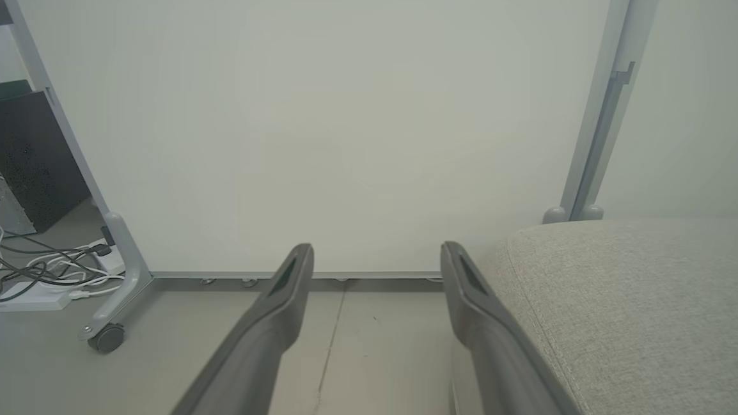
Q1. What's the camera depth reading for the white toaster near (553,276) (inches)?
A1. Not visible.

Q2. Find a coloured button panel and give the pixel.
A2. Coloured button panel not visible.

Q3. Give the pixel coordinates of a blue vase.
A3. No blue vase in view.

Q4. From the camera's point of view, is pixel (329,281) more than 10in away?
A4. Yes.

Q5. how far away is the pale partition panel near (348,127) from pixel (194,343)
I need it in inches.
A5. 22.0

